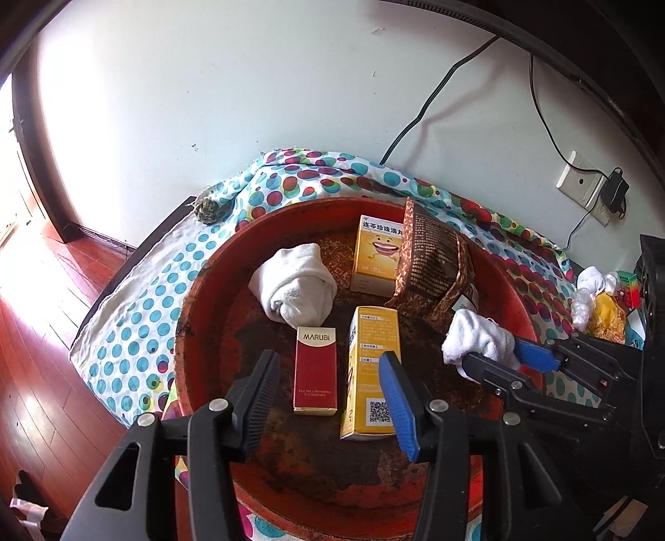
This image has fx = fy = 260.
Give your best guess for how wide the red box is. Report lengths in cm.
2.9cm
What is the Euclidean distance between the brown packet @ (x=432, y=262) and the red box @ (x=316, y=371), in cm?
12.3cm
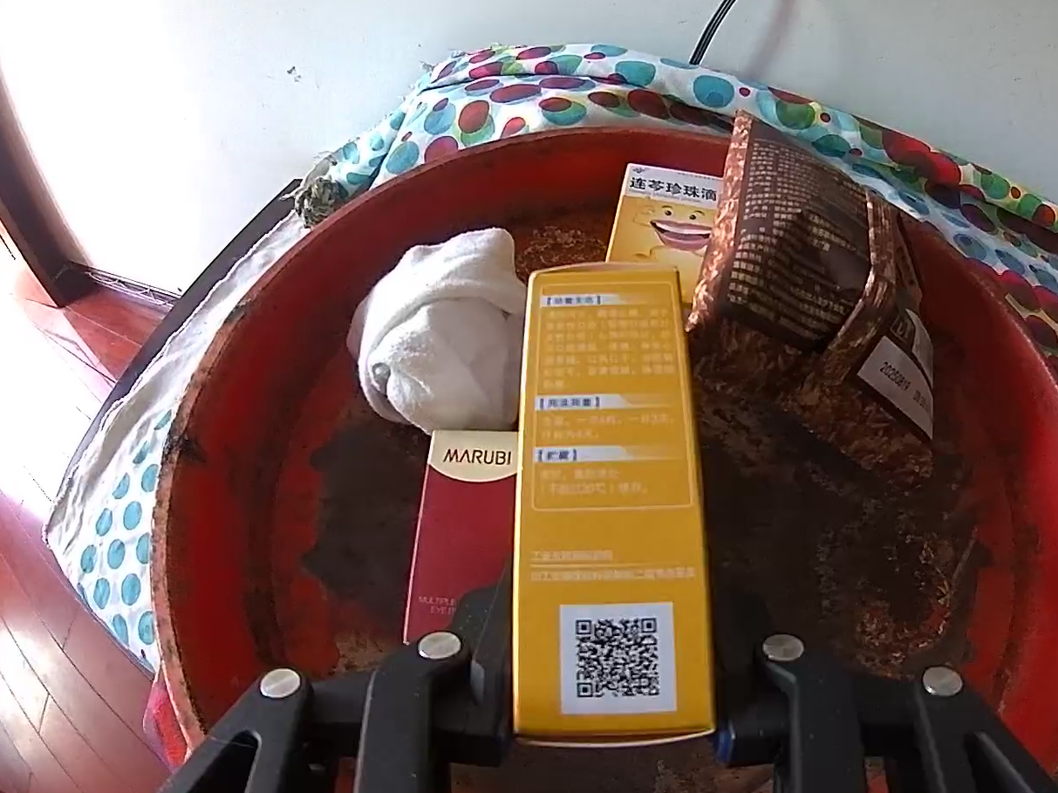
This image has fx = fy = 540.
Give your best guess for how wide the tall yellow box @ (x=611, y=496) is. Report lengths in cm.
3.0cm
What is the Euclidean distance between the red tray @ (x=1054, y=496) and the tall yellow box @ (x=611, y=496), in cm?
18.9cm
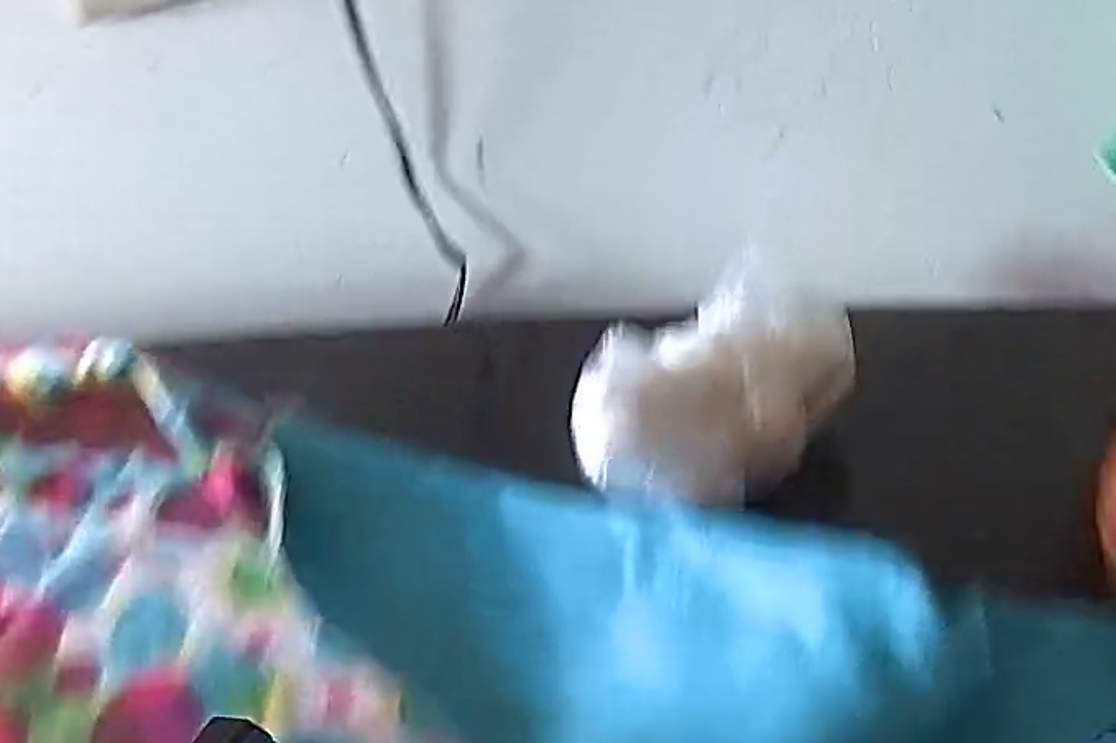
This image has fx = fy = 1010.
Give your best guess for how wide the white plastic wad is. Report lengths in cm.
4.2cm
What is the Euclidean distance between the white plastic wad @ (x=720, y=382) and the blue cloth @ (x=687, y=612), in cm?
5.3cm
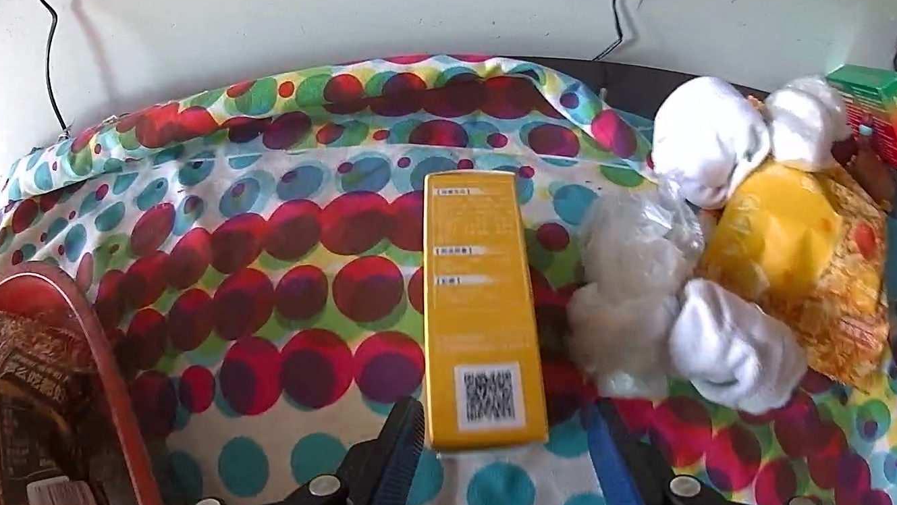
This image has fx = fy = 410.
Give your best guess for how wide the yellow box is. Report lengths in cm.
3.1cm
